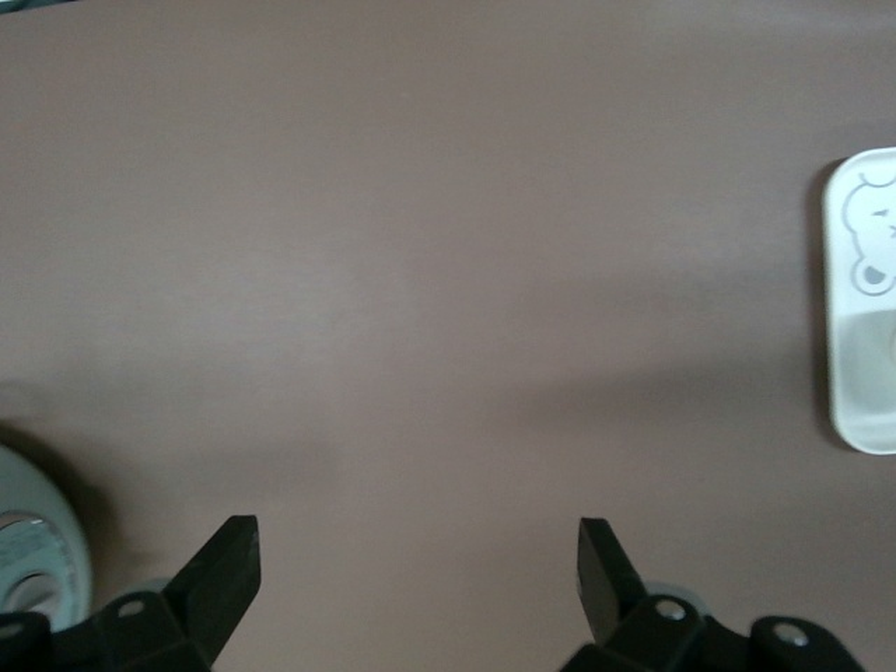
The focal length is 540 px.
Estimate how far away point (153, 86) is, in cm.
42.4
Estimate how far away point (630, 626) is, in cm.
10.3
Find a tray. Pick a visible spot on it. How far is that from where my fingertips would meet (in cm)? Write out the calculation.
Where the fingertips would meet: pixel (418, 547), depth ~ 16.4 cm
Tray: pixel (865, 301), depth ~ 39.8 cm
Forward = object depth - fingertip depth = 39.8 - 16.4 = 23.4 cm
Right of the fingertips ~ 31.7 cm
Down from the fingertips ~ -9.2 cm
Straight-line distance = sqrt(forward**2 + right**2 + down**2) = sqrt(23.4**2 + 31.7**2 + (-9.2)**2) = 40.5 cm
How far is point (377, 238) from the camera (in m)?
0.421
